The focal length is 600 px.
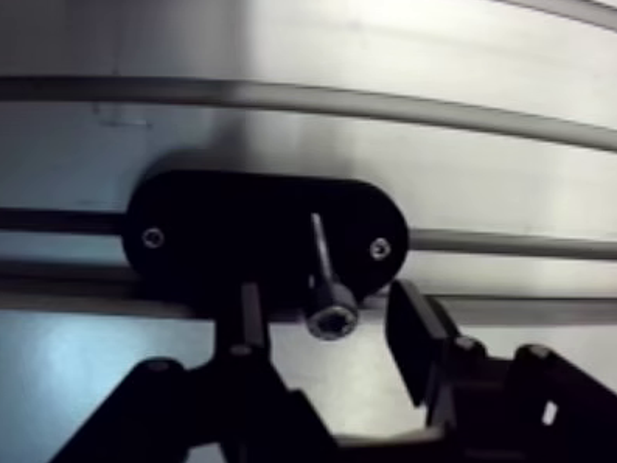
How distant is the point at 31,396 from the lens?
21.9cm

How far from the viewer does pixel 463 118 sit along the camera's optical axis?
0.718 feet

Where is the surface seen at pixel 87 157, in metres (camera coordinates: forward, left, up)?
(0.198, 0.077, 0.026)

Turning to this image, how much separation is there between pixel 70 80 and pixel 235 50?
2.28 inches

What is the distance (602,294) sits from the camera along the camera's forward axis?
0.850 feet

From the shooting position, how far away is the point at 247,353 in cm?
13.3

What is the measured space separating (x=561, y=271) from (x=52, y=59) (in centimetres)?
22.3

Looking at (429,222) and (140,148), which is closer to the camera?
(140,148)

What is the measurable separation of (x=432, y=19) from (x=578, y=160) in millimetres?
87

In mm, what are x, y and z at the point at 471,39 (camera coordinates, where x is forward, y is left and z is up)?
(203, -60, 69)

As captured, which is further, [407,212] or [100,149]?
[407,212]

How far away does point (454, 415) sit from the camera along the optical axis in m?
0.108

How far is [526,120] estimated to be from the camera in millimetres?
223

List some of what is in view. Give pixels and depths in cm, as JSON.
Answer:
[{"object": "black oval block", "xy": [221, 238], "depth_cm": 20.6}, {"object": "smooth plate", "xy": [3, 403], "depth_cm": 21.9}, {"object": "slotted aluminium table", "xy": [345, 61], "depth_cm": 19.9}, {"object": "dark socket-head bolt", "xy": [325, 292], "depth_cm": 17.8}]

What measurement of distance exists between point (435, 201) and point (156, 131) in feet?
0.351

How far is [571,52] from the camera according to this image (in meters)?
0.210

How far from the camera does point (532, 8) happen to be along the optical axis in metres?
0.205

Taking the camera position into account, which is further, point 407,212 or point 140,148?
point 407,212
